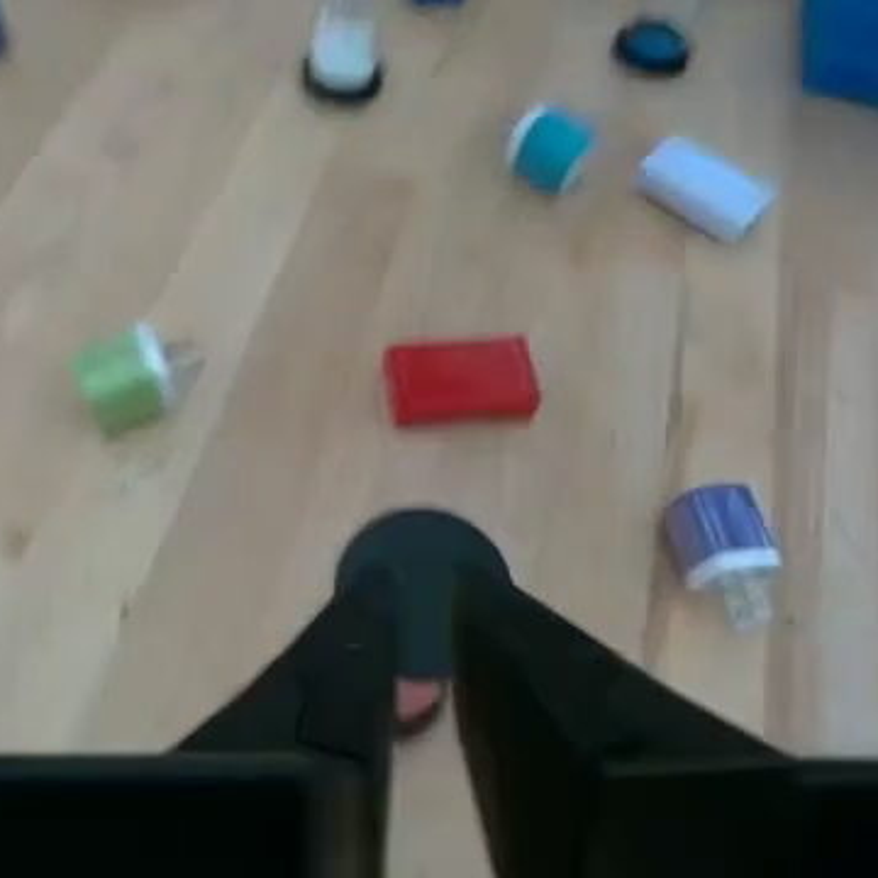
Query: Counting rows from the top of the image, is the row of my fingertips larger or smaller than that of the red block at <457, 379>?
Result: larger
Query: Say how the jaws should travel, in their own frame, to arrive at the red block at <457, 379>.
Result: right 3.7 cm; down 3.0 cm; forward 22.2 cm
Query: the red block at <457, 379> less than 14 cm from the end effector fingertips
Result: no
